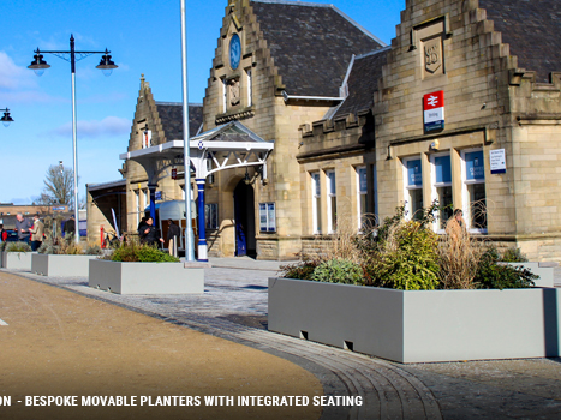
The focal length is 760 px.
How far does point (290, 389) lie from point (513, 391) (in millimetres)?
1982

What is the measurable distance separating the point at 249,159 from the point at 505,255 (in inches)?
693

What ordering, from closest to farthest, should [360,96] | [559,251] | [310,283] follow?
1. [310,283]
2. [559,251]
3. [360,96]

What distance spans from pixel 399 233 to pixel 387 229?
2272mm

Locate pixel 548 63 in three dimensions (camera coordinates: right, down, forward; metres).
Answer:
(7.69, -4.23, 22.04)

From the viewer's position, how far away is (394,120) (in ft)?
77.0

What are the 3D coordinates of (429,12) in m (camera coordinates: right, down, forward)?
(4.35, -5.78, 22.32)

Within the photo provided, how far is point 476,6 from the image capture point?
20792mm

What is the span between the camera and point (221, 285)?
1922cm

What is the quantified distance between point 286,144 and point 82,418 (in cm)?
2384

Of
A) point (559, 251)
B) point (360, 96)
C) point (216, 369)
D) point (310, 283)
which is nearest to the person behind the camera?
point (216, 369)

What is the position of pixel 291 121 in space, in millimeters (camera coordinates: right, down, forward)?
(417, -3439, 29505)

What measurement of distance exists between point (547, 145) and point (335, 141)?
28.4 feet

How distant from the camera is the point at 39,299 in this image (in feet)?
50.6

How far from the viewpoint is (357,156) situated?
26101mm

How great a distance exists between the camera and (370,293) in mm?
8614

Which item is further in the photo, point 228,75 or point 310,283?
point 228,75

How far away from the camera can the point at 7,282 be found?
810 inches

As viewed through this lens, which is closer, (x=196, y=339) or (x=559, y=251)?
(x=196, y=339)

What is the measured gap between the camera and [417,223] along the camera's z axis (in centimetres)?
972

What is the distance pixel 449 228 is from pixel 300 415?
3.91m

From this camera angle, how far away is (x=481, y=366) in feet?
26.3

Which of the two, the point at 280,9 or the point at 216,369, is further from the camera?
the point at 280,9
